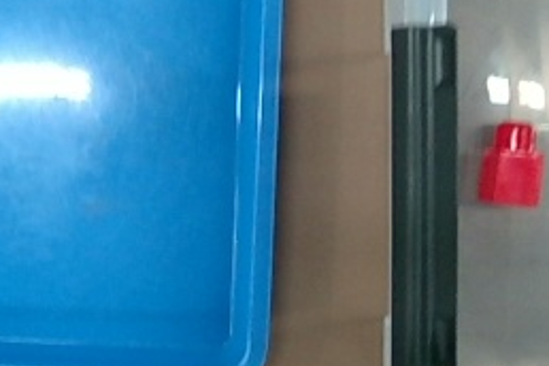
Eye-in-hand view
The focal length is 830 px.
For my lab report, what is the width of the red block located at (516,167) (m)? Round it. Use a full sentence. The width of the red block located at (516,167) is 0.04 m.
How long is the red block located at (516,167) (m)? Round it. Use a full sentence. The real-world length of the red block located at (516,167) comes to approximately 0.06 m.
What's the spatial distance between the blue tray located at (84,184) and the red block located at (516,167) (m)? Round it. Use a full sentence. In the real scene, the blue tray located at (84,184) and the red block located at (516,167) are separated by 0.30 m, point to point.
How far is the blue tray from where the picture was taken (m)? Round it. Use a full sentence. Relative to the camera, the blue tray sits at a depth of 0.60 m.
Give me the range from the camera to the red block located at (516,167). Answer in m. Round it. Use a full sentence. Relative to the camera, the red block located at (516,167) sits at a depth of 0.56 m.
